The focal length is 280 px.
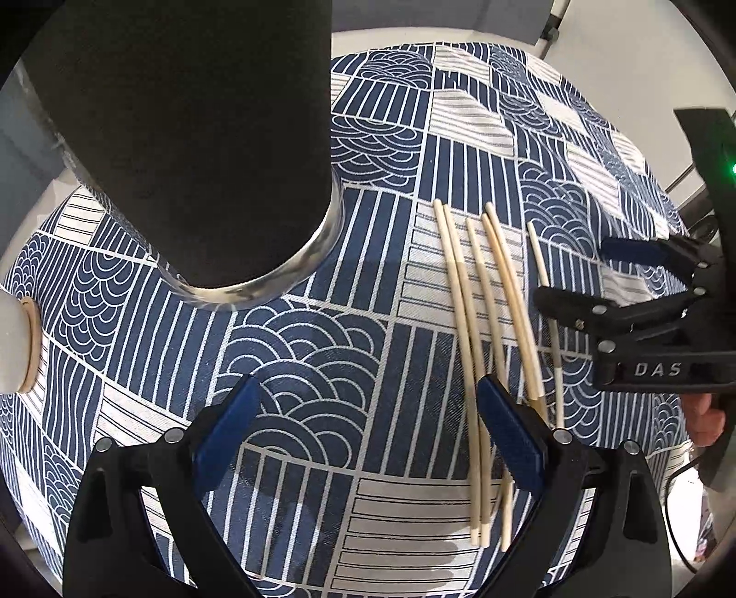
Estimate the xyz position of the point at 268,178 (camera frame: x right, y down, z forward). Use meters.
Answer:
(-0.031, -0.039, 0.081)

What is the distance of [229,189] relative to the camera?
0.240 feet

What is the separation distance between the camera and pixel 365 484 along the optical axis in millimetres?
106

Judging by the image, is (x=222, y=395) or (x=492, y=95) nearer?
(x=222, y=395)

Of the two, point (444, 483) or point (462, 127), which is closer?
point (444, 483)

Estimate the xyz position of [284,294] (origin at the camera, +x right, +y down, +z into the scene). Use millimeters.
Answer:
(-39, -2, 132)

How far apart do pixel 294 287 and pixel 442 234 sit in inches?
3.27

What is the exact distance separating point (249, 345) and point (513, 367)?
13.1 centimetres

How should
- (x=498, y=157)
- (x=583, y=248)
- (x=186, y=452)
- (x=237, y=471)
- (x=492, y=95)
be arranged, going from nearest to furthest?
(x=186, y=452) → (x=237, y=471) → (x=583, y=248) → (x=498, y=157) → (x=492, y=95)

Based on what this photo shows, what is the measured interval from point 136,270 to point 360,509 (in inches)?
6.96

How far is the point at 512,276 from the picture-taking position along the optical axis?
0.143m

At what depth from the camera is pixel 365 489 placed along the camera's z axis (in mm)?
105

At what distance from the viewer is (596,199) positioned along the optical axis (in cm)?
18.5

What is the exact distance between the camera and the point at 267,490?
10.0 centimetres

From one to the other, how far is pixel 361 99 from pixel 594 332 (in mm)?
230

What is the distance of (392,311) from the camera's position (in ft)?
0.439

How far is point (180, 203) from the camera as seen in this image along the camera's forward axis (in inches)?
2.62
